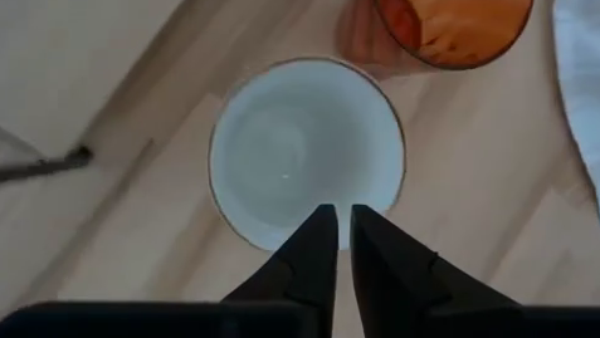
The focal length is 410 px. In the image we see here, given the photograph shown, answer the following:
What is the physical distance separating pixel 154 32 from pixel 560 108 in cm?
32.2

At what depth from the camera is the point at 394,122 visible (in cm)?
18.8

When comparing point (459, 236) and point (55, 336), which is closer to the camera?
point (55, 336)

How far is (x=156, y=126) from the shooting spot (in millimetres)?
285

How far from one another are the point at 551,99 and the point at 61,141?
0.363m

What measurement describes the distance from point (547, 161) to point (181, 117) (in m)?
0.298

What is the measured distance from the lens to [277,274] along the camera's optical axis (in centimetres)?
6.7

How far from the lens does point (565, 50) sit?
31.7cm

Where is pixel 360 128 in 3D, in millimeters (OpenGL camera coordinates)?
(28, 18, -185)

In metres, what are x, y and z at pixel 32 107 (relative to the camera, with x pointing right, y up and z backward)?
(-0.149, 0.034, -0.229)

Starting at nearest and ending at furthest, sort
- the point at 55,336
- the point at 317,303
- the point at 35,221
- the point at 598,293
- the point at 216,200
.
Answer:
the point at 55,336
the point at 317,303
the point at 216,200
the point at 35,221
the point at 598,293

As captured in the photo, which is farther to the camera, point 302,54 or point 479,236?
point 479,236

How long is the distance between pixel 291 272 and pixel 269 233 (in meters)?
0.117

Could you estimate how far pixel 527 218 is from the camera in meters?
0.337

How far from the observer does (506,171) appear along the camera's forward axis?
1.085 feet

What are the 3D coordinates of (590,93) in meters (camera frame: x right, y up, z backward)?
(0.243, 0.063, -0.329)

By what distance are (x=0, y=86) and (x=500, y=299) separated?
0.864 feet

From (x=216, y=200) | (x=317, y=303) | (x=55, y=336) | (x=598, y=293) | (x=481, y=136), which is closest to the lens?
(x=55, y=336)

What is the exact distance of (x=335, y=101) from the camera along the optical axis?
18.3 centimetres

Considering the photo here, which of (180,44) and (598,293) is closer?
(180,44)

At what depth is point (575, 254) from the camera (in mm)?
347

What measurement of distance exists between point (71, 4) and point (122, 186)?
0.389 feet

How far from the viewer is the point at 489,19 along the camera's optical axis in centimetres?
21.0
